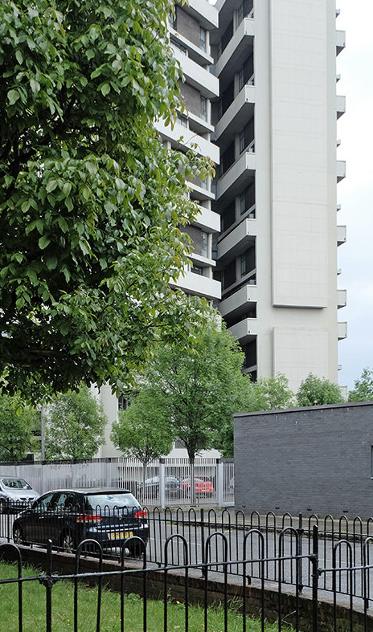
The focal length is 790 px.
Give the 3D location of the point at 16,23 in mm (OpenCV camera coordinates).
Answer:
(-1678, -2887, 7766)

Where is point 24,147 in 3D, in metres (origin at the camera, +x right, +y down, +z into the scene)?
(-1.94, -2.02, 9.40)

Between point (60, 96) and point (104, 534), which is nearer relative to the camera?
point (60, 96)

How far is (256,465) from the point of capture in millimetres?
29175

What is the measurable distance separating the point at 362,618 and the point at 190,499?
28645mm

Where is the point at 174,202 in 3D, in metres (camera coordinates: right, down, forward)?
(-0.19, -1.73, 12.05)

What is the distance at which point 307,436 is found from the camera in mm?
27257

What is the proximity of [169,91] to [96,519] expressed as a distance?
8764 millimetres

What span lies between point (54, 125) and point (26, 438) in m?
43.7

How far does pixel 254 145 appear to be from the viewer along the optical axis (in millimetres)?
66210

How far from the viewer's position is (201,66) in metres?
66.6

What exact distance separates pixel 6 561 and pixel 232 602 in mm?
5275

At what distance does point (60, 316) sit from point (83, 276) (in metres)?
0.61

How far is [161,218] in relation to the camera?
11.2 meters

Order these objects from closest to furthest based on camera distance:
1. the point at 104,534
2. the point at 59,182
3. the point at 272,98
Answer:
1. the point at 59,182
2. the point at 104,534
3. the point at 272,98

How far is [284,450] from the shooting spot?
28.1 metres

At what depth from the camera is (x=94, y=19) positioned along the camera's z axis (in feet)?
29.6

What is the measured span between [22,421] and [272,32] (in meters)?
38.5

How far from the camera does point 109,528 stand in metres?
14.0

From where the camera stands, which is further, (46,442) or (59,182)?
(46,442)

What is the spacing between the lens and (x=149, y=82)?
29.0 ft

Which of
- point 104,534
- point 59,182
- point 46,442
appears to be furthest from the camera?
point 46,442

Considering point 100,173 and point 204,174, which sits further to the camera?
point 204,174
